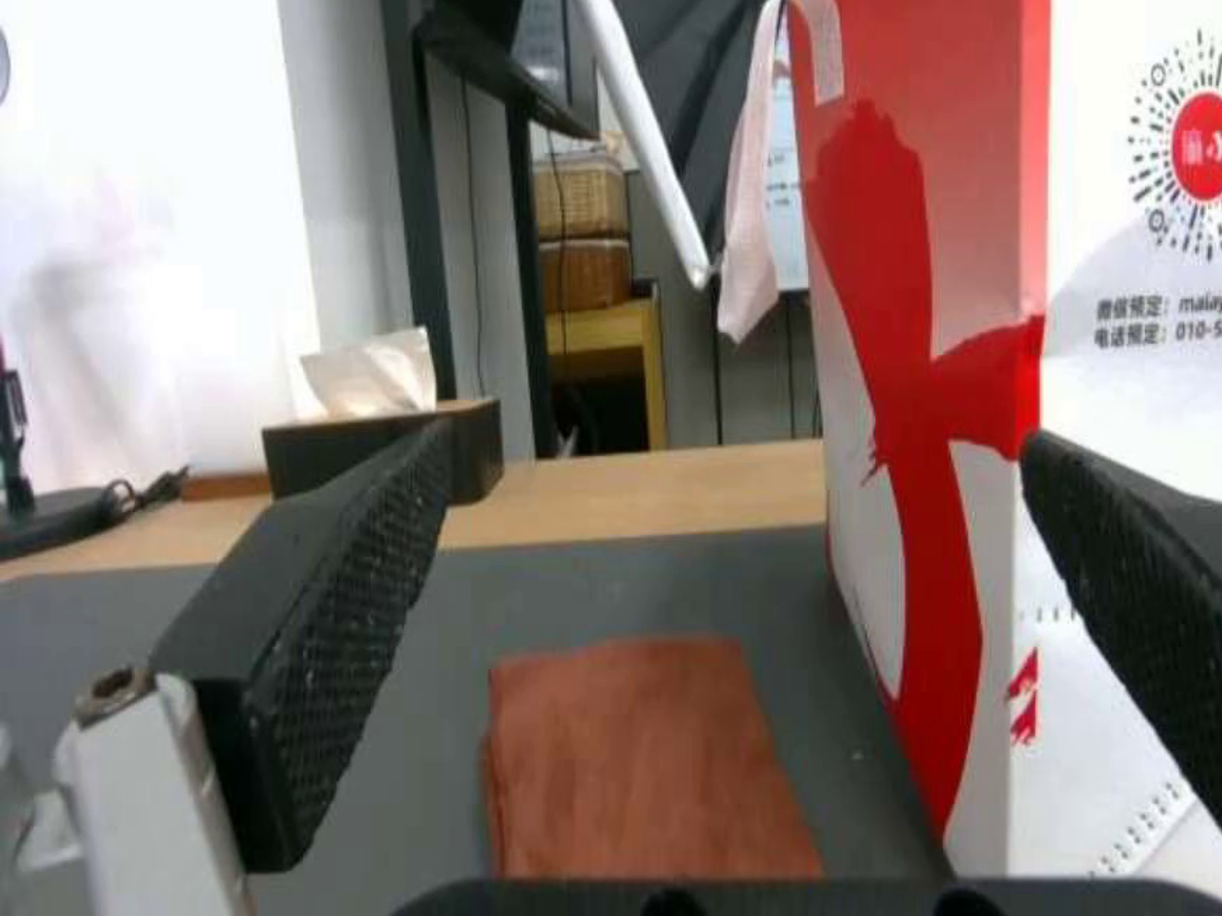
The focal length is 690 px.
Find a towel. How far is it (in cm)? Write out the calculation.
Position in the image: (639, 755)
Edge pixels: (484, 757), (776, 757)
Size in pixels = 776 − 484 = 292 px
Real size ≈ 12.0 cm
Distance from the camera = focal length × real size ÷ size in pixels = 690 × 12.0 ÷ 292 = 28.4 cm
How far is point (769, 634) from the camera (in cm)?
41.3
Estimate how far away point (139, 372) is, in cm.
90.4
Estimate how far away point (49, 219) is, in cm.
88.3
